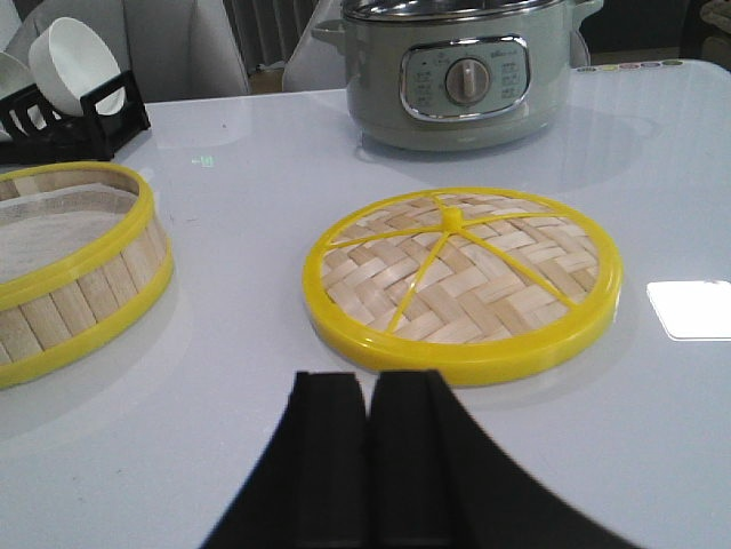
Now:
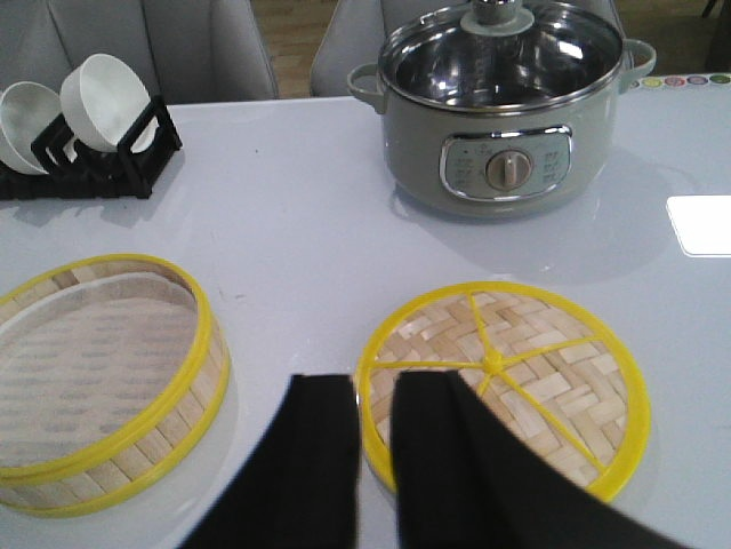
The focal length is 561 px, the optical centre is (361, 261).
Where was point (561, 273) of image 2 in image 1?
[526, 188]
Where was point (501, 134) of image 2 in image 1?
[459, 41]
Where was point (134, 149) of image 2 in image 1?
[99, 109]
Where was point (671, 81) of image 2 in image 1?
[626, 66]
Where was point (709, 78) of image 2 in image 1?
[662, 62]
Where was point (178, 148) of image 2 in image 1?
[146, 127]
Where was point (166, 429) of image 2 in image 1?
[89, 292]
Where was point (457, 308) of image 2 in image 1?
[418, 202]
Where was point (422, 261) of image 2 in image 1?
[384, 188]
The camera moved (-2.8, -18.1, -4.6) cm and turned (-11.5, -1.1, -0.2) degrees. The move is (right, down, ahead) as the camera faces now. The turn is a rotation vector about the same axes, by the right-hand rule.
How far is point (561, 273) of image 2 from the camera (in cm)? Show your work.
Same point in image 1: (526, 188)
Lens distortion: small
Without the rotation = (526, 188) rotated by (11.5, 1.1, 0.2) degrees = (547, 69)
Disparity in y = 69 − 273 = -204 px
Pixels from centre = 69 − 261 = -192 px
Depth = (focal length × move down − pixels from centre × move ahead) / disparity = (561 × (-18.1) − (-192) × (-4.6)) / (-204) = (-10154.1 − 883.2) / (-204) = -11037.3 / (-204) = 54.1 cm
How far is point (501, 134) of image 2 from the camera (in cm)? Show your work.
Same point in image 1: (459, 41)
Lens distortion: small
Without the rotation = (459, 41) rotated by (11.5, 1.1, 0.2) degrees = (483, -103)
Disparity in y = -103 − 134 = -237 px
Pixels from centre = -103 − 261 = -364 px
Depth = (focal length × move down − pixels from centre × move ahead) / disparity = (561 × (-18.1) − (-364) × (-4.6)) / (-237) = (-10154.1 − 1674.4) / (-237) = -11828.5 / (-237) = 49.9 cm
